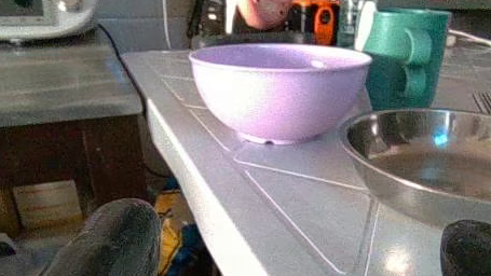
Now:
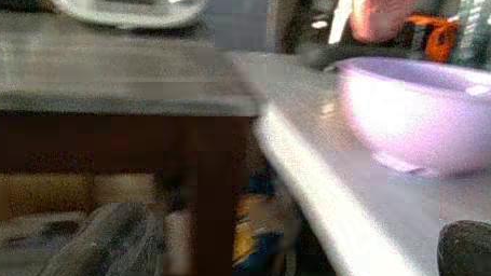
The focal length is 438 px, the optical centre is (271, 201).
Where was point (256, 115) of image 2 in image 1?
[143, 112]
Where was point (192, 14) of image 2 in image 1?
[83, 20]
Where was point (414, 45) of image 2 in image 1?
[304, 26]
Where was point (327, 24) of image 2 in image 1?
[221, 14]
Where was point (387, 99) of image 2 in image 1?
[227, 84]
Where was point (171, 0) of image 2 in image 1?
[59, 8]
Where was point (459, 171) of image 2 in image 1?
[305, 138]
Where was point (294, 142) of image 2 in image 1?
[171, 133]
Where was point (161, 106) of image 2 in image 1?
[48, 115]
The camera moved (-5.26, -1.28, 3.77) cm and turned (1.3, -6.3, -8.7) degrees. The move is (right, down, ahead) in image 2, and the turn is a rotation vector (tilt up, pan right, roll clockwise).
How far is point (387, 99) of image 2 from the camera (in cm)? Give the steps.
Match in image 1: (227, 84)
Lens distortion: small
Without the rotation = (227, 84) rotated by (-1.3, 6.3, 8.7) degrees = (293, 93)
Disparity in x = 293 - 387 = -94 px
Pixels from centre = 293 - 271 = 22 px
Depth = (focal length * move right - pixels from centre * move ahead) / disparity = (438 * (-5.26) - 22 * 3.77) / (-94) = (-2303.88 - 82.94) / (-94) = -2386.82 / (-94) = 25.4 cm
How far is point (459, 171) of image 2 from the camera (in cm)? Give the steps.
Match in image 1: (305, 138)
Lens distortion: small
Without the rotation = (305, 138) rotated by (-1.3, 6.3, 8.7) degrees = (362, 157)
Disparity in x = 362 - 459 = -97 px
Pixels from centre = 362 - 271 = 91 px
Depth = (focal length * move right - pixels from centre * move ahead) / disparity = (438 * (-5.26) - 91 * 3.77) / (-97) = (-2303.88 - 343.07) / (-97) = -2646.95 / (-97) = 27.3 cm
